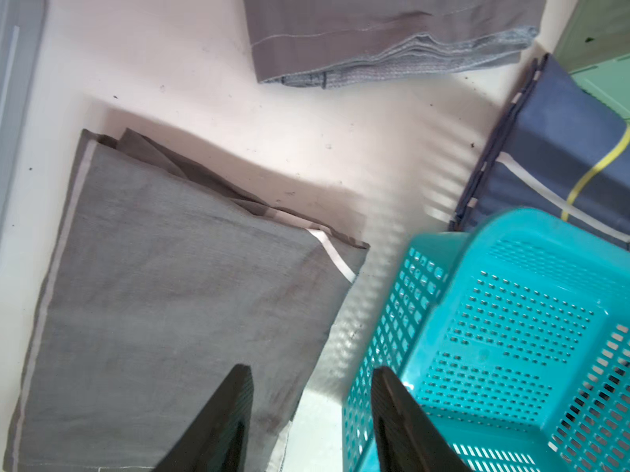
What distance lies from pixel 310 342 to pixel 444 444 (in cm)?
16.3

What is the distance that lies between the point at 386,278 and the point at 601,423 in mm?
285

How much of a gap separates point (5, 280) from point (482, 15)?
0.387 m

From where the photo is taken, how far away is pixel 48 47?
0.538 ft

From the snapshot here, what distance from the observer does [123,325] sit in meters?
0.192

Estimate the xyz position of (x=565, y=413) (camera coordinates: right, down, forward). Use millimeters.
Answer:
(295, 196, 319)

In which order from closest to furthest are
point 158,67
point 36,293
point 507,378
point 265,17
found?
point 265,17 < point 158,67 < point 36,293 < point 507,378

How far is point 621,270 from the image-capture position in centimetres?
17.2

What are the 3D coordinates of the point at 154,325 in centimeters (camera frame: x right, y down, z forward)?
(-12.1, 6.3, 19.7)

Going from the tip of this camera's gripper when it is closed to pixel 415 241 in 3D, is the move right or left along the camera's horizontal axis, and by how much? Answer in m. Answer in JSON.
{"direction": "right", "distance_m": 0.088}

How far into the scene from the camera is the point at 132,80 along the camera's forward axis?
0.177 m

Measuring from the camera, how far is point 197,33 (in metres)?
0.177

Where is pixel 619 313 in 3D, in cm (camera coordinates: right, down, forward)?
(33.4, 7.9, 29.7)

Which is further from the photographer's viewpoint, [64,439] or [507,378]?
[507,378]

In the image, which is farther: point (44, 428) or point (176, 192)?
point (44, 428)

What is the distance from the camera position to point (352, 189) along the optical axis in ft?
0.737

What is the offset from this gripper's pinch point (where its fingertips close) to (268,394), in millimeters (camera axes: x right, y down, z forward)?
(-39, 81, 137)

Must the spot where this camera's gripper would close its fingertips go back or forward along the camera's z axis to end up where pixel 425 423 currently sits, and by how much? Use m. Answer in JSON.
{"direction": "back", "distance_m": 0.027}

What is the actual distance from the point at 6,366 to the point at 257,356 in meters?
0.199

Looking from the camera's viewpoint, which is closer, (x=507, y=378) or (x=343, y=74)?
(x=343, y=74)

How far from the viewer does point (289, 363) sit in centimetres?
22.4

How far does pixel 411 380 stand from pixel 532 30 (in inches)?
9.11

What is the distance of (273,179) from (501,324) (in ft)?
0.878

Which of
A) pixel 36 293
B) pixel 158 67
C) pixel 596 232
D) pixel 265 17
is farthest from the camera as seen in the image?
pixel 596 232

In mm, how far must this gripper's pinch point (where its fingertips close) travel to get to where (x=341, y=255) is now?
103

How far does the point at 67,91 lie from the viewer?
0.562ft

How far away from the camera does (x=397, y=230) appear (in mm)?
243
